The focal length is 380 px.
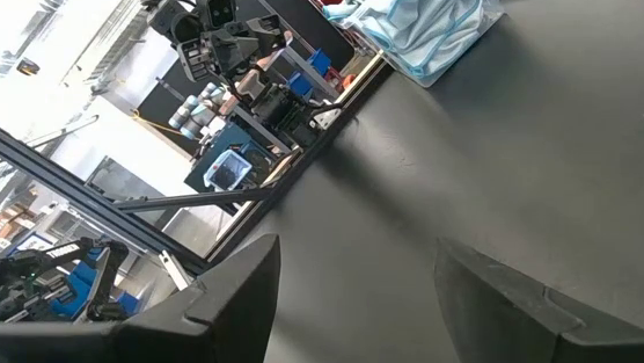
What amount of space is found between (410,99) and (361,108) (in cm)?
17.2

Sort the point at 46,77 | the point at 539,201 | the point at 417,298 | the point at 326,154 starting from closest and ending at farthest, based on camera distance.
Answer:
1. the point at 539,201
2. the point at 417,298
3. the point at 326,154
4. the point at 46,77

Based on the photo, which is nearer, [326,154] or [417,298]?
[417,298]

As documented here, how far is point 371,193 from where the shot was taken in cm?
47.0

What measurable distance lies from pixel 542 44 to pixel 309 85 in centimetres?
331.3

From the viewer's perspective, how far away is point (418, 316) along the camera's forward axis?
280 mm

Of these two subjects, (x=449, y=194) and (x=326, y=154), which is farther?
(x=326, y=154)

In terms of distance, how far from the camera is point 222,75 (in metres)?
0.571

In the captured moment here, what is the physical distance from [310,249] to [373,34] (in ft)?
1.000

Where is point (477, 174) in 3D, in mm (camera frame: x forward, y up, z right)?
(333, 6, 139)

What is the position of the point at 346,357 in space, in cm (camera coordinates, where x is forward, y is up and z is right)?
(31.0, -14.7, 2.1)

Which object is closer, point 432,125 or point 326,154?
point 432,125

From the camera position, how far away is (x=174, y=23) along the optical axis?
57.6 cm

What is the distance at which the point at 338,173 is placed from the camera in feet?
1.978

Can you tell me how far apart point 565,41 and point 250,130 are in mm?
2574

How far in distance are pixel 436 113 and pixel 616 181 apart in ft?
0.865

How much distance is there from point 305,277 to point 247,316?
40.1 centimetres

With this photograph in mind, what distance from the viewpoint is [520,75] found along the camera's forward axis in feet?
1.254

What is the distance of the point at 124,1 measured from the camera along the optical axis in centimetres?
416.4

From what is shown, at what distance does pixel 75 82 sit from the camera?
4.153 metres

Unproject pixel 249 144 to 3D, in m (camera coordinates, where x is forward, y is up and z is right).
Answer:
(2.748, 0.270, -0.528)

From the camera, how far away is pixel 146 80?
4353 millimetres

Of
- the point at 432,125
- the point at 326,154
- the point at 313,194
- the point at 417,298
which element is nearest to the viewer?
the point at 417,298
